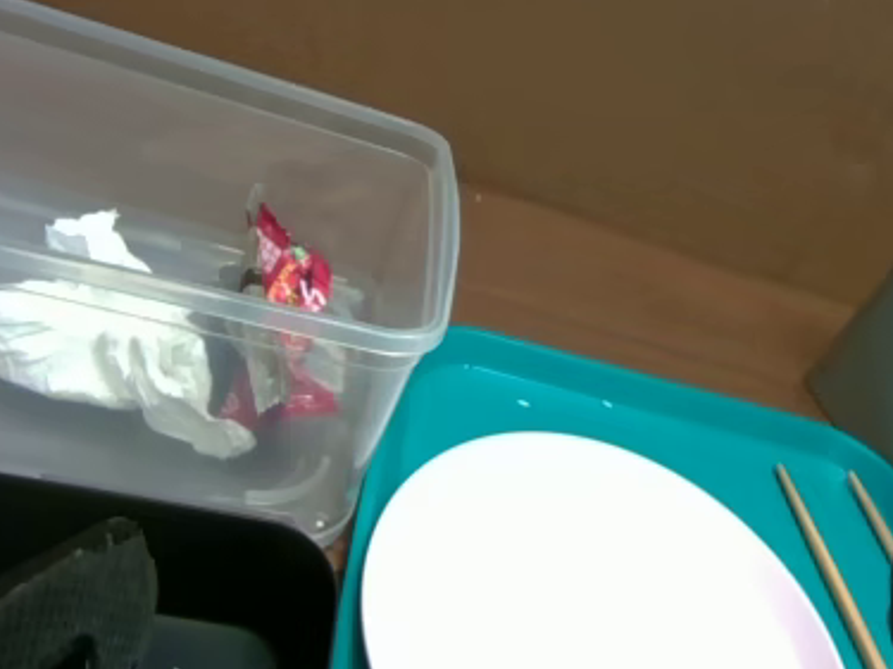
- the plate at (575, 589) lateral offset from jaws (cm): right by 1.9
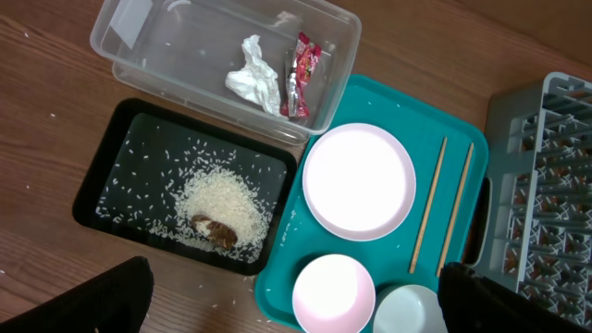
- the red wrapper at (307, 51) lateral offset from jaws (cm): right by 1.6
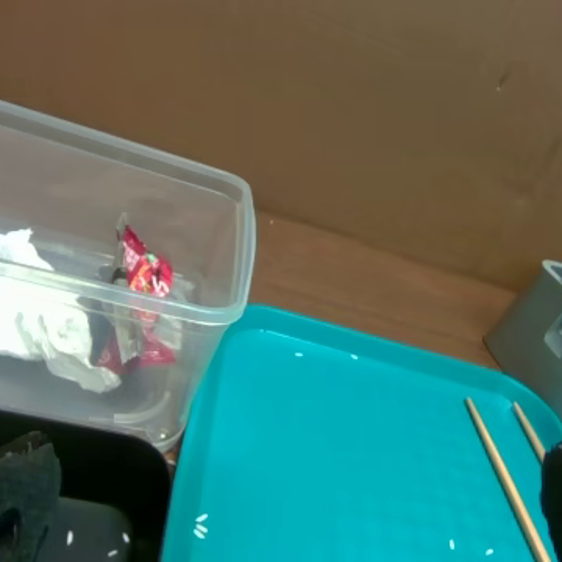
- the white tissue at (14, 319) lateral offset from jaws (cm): left by 15.8
